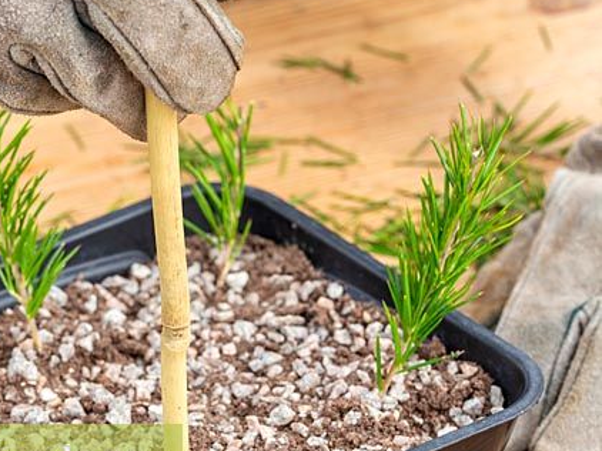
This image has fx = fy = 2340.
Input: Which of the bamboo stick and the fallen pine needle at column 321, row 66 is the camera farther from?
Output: fallen pine needle
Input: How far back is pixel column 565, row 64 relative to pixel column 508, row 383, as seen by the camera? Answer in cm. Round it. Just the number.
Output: 26
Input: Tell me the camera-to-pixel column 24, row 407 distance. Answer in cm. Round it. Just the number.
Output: 76
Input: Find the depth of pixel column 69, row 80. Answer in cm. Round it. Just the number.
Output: 65
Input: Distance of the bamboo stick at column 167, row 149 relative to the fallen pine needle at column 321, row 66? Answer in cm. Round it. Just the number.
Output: 36
